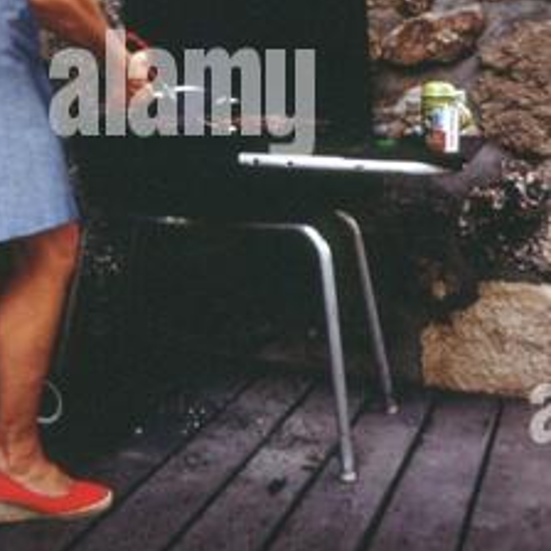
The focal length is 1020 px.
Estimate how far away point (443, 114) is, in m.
2.521
